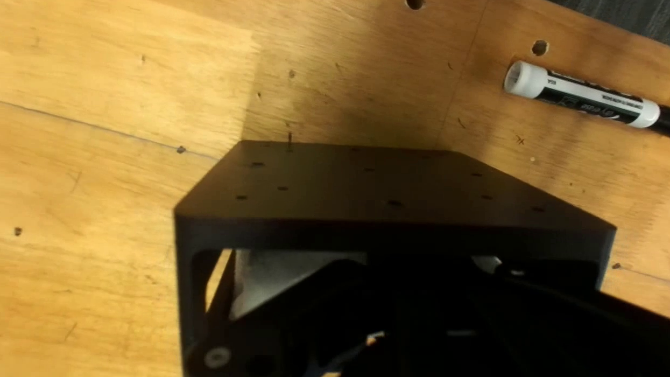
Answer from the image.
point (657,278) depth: 28.5 centimeters
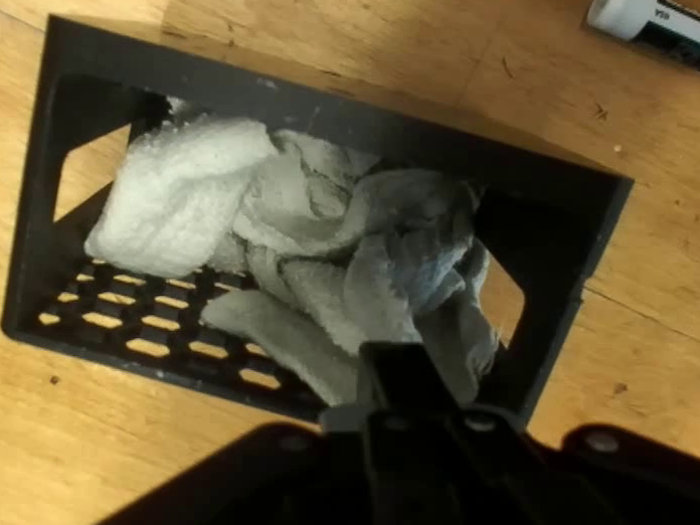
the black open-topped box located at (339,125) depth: 16.8 centimeters
